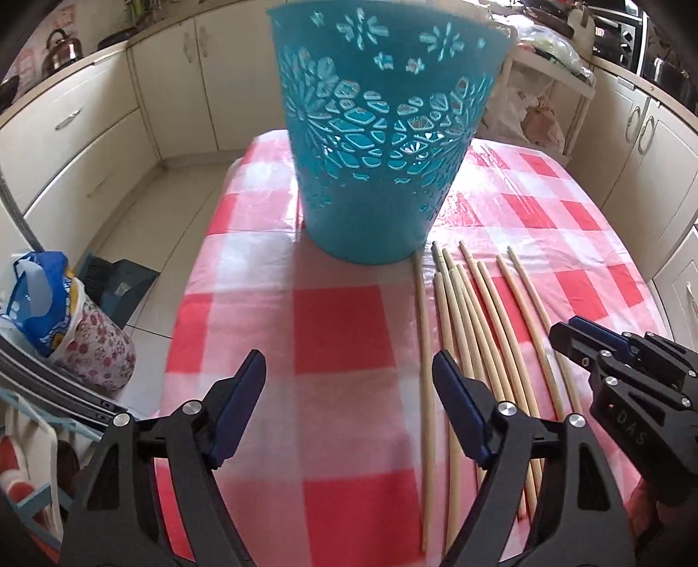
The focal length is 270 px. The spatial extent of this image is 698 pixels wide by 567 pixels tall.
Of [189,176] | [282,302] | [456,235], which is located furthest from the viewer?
[189,176]

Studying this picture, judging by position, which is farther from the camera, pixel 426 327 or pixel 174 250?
pixel 174 250

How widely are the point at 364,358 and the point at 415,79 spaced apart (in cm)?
14.1

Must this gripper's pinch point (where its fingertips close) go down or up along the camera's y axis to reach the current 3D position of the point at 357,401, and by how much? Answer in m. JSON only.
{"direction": "down", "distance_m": 0.028}

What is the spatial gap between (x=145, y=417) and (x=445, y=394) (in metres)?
0.724

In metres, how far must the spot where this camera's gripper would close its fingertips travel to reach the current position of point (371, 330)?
0.031

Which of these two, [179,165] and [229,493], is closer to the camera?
[229,493]

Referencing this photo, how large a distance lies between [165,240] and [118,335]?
43.3 centimetres

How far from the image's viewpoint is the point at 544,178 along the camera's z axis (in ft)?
0.962

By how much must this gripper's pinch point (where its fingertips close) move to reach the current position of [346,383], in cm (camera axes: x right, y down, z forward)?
(0.0, 1.9, 0.7)

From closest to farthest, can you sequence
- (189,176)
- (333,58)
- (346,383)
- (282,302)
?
1. (333,58)
2. (346,383)
3. (282,302)
4. (189,176)

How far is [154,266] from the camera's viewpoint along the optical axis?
29.39 inches

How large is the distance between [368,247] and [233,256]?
0.101m

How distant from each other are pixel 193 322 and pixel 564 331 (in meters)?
0.238

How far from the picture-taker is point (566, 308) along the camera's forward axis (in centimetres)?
16.7

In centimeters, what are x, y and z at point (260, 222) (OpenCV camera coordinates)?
(-7.2, -5.1, 21.4)

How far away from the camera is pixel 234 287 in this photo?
171 millimetres

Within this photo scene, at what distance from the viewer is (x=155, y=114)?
836 mm

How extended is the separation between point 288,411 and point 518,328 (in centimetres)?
15.8

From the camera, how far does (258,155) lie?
0.936 ft

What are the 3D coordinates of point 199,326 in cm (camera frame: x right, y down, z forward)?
(-9.6, 2.8, 15.5)

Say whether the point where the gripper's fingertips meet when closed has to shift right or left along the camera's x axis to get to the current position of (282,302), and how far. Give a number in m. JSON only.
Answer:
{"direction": "left", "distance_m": 0.040}

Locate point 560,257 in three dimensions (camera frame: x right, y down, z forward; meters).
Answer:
(0.211, -0.025, 0.201)

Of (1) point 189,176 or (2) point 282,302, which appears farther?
(1) point 189,176

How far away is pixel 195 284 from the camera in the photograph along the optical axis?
0.173 metres

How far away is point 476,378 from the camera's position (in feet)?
0.458

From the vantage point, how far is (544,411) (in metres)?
0.121
